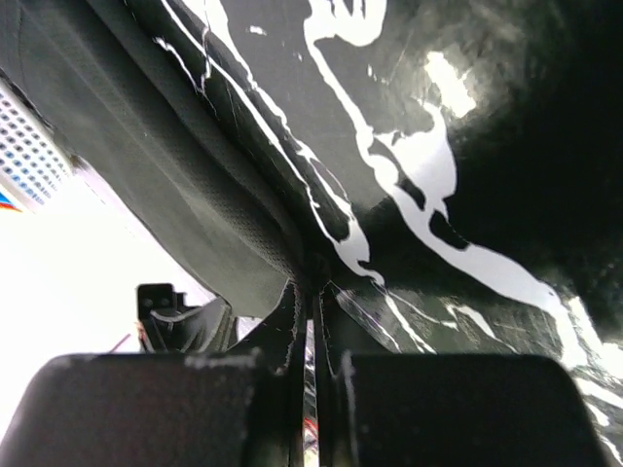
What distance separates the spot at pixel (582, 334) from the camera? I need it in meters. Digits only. 0.070
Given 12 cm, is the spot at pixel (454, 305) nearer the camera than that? yes
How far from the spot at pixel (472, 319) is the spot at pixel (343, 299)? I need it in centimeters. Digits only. 5.9
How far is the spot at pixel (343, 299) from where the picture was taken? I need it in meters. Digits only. 0.146
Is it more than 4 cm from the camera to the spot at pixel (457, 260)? yes
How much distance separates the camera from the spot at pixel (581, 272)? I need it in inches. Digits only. 2.4
